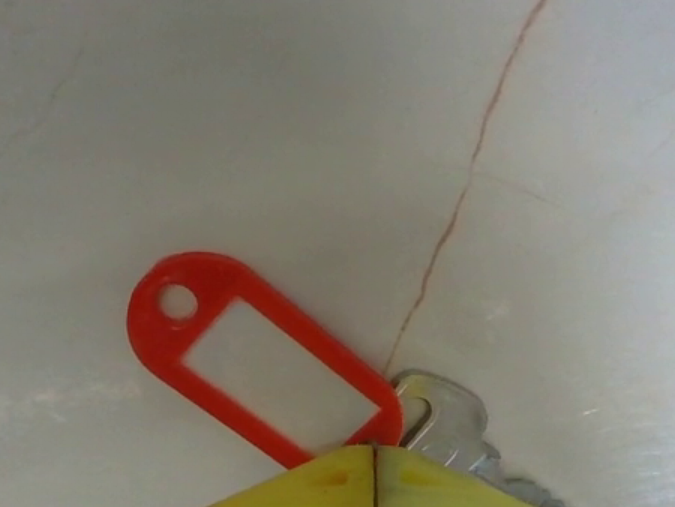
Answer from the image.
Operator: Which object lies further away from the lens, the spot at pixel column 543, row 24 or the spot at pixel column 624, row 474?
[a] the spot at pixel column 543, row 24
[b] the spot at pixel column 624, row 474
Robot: b
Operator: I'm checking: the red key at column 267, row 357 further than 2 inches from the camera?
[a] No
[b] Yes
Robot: b
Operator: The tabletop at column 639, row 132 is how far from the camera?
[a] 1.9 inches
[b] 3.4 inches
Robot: b
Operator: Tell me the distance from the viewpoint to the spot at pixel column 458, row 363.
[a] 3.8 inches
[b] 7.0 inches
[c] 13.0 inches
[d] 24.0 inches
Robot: a
